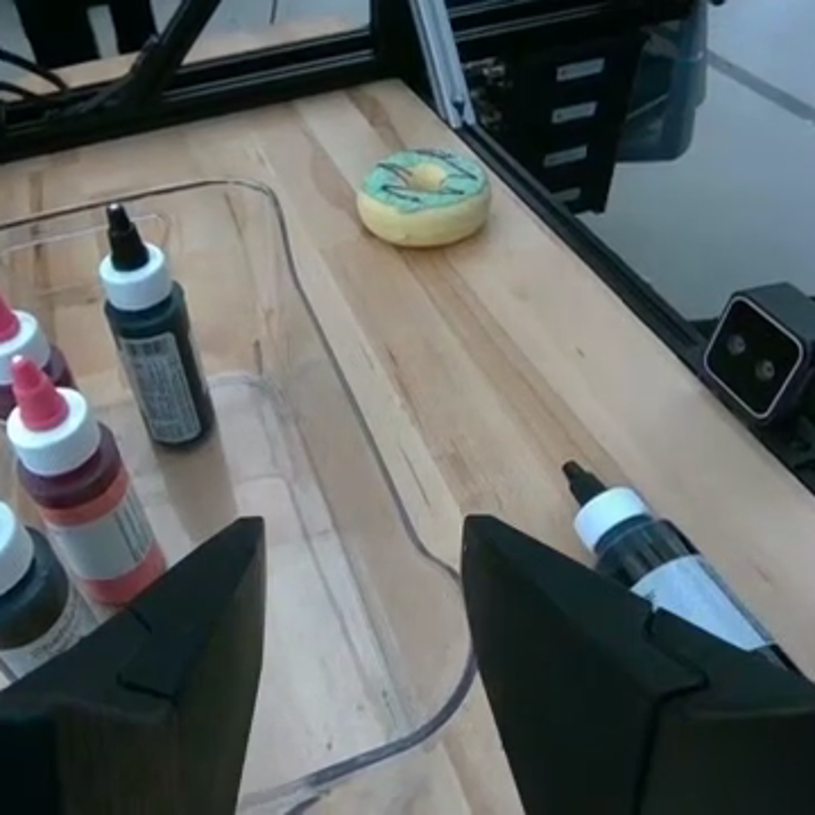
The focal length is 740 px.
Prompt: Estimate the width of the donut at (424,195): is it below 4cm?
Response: No

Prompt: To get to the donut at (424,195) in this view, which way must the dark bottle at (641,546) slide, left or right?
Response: left

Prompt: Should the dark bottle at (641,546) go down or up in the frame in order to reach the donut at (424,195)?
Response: up

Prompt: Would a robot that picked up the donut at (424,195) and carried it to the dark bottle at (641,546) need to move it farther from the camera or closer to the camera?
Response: closer

